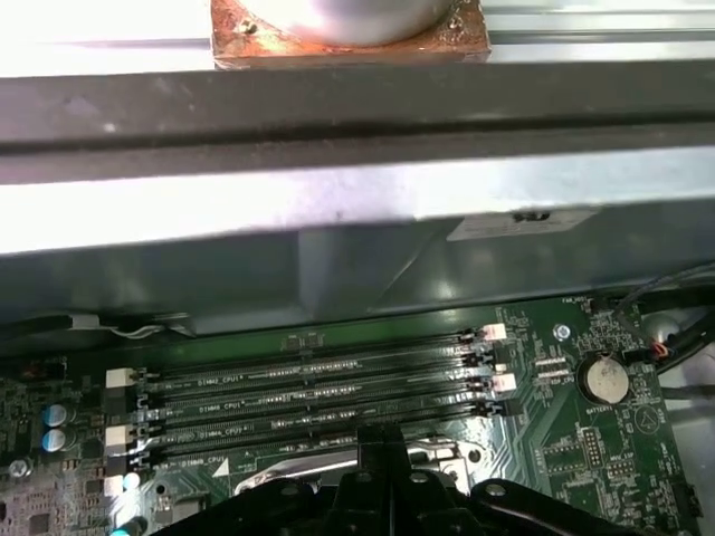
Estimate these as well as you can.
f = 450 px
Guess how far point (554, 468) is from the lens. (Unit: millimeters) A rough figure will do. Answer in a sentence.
That's 190 millimeters.
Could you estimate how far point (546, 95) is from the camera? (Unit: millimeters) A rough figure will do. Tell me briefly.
Maybe 51 millimeters.
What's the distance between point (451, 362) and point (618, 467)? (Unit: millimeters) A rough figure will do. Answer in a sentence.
The distance is about 88 millimeters.
